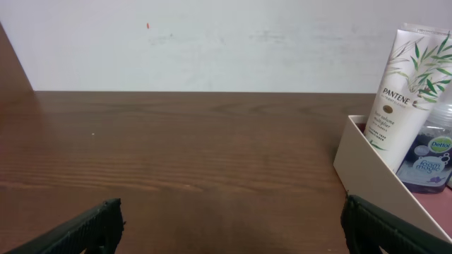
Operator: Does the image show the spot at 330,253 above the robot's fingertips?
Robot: No
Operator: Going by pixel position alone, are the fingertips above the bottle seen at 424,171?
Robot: No
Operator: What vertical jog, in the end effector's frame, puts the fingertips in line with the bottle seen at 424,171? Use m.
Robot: Down 0.108 m
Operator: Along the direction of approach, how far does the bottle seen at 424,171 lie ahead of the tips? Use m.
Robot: 0.168 m
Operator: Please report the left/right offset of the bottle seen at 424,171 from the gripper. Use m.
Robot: Right 0.255 m
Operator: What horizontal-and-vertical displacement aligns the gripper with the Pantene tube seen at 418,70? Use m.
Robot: Right 0.190 m / up 0.024 m
